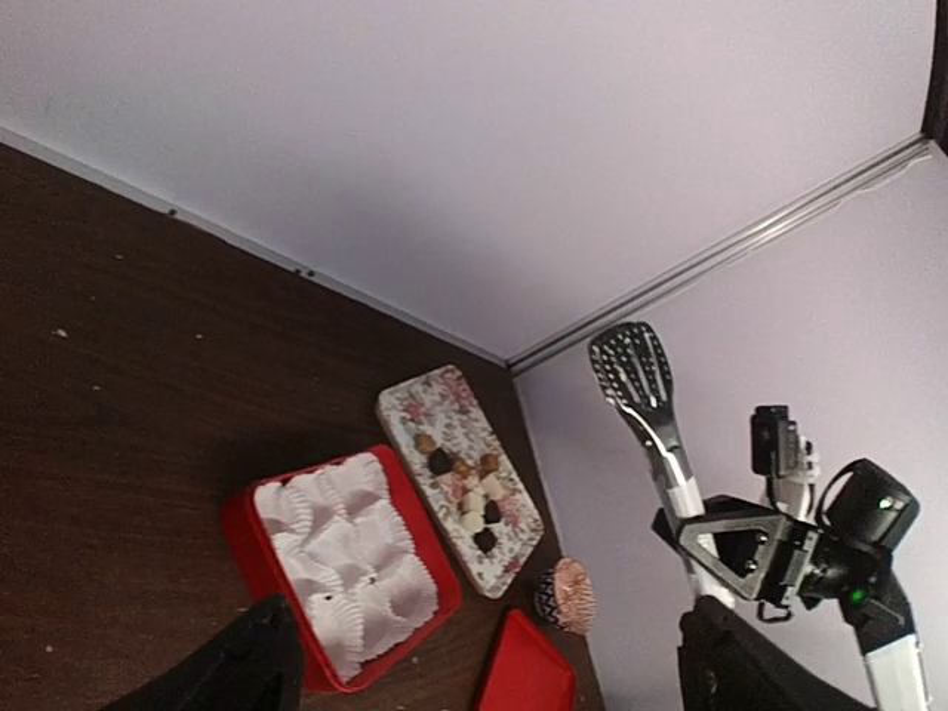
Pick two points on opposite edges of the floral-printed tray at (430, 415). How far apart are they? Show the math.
Real span ≈ 29.8 cm
Edge pixels: (412, 380), (517, 571)
Span in pixels = sqrt((517 - 412)^2 + (571 - 380)^2) = 218 px
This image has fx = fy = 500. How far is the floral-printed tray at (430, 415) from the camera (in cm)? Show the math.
Depth = focal length * real span / span in pixels = 500 * 29.8 / 218 = 68.3 cm
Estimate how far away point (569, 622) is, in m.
0.609
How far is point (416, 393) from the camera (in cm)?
66.8
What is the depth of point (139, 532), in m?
0.295
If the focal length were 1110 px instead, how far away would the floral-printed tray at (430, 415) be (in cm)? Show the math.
Depth = focal length * real span / span in pixels = 1110 * 29.8 / 218 = 151.7 cm
